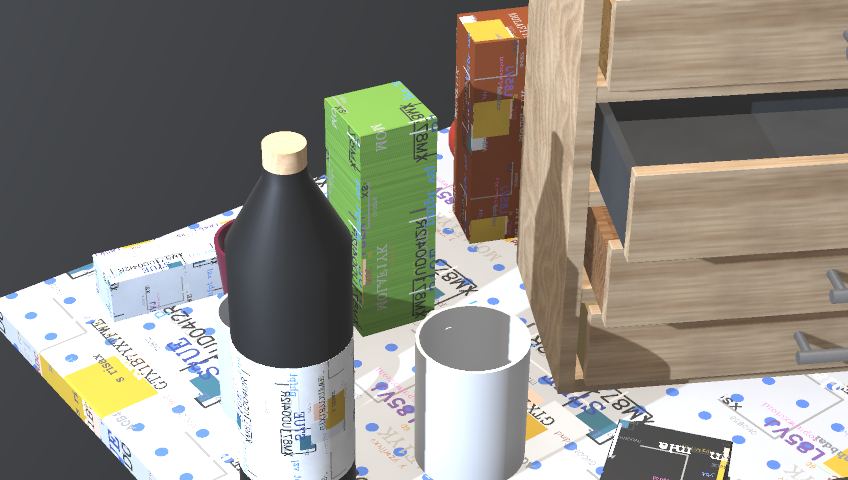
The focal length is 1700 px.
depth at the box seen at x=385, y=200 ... 1.40 metres
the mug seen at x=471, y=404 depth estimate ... 1.26 metres
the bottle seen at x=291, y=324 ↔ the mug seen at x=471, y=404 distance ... 0.17 metres
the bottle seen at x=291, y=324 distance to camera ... 1.16 metres
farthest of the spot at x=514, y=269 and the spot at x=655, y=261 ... the spot at x=514, y=269
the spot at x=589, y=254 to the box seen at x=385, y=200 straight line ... 0.18 metres
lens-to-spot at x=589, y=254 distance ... 1.35 metres
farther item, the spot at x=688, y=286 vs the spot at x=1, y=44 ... the spot at x=1, y=44
